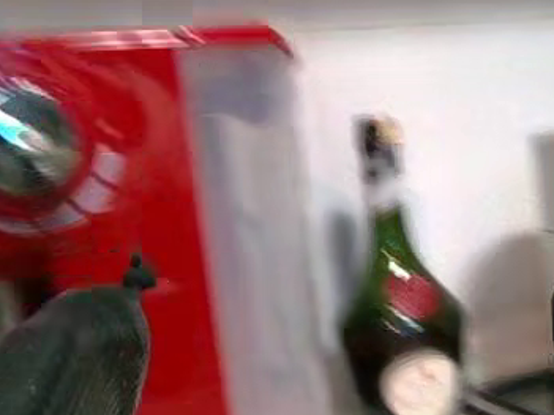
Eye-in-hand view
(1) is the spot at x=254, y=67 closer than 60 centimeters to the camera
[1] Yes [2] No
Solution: [1] Yes
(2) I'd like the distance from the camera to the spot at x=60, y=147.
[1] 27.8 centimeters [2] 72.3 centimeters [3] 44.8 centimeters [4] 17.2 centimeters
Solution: [1] 27.8 centimeters
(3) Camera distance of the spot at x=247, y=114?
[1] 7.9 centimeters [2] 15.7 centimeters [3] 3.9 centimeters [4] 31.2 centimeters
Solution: [4] 31.2 centimeters
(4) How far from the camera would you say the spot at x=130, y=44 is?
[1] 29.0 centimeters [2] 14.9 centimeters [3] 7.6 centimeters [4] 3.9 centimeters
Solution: [1] 29.0 centimeters
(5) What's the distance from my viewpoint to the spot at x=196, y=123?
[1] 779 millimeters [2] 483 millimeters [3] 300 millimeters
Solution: [3] 300 millimeters
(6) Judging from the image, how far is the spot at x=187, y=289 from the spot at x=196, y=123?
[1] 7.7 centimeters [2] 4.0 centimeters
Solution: [1] 7.7 centimeters
